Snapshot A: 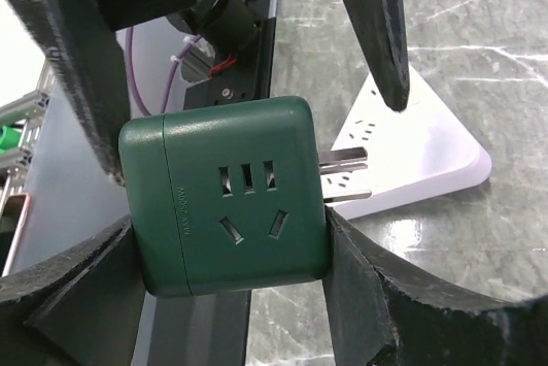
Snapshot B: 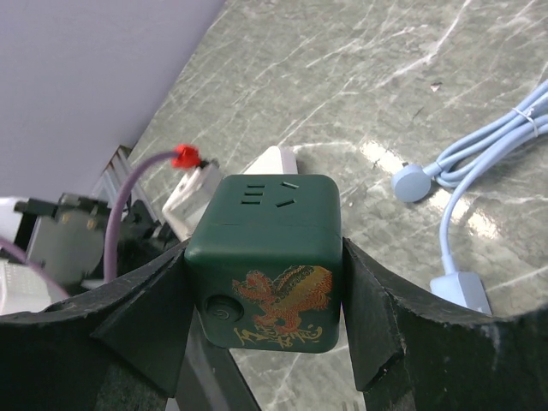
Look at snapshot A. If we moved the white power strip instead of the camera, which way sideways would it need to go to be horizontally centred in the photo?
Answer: left
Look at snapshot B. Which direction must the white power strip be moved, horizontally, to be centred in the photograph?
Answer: right
